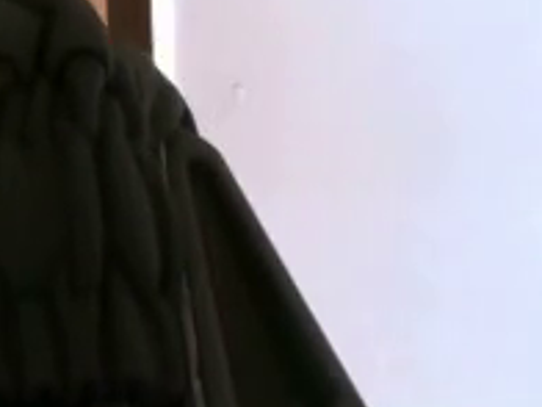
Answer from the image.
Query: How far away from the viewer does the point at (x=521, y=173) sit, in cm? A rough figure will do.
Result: approximately 67 cm
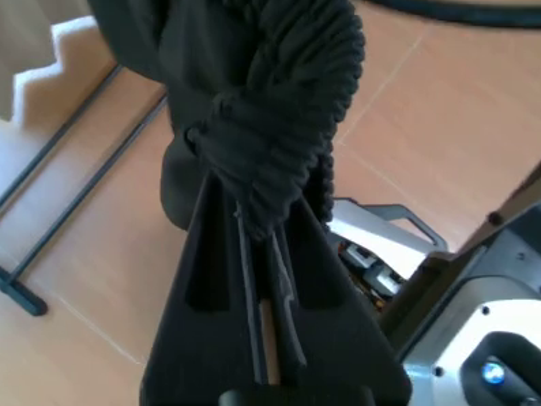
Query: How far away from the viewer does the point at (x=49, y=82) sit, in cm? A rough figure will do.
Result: approximately 123 cm
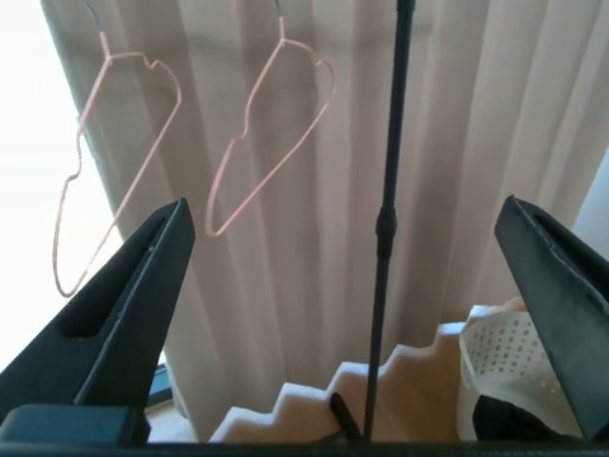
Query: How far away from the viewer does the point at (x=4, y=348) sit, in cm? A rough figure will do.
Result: approximately 114 cm
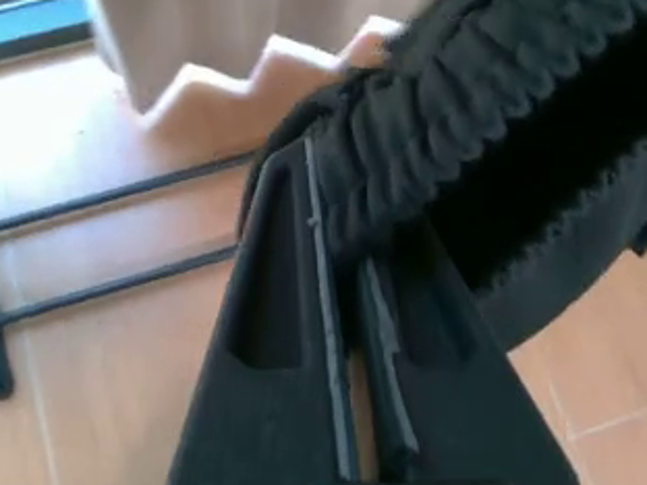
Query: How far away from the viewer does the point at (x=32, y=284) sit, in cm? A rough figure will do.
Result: approximately 117 cm
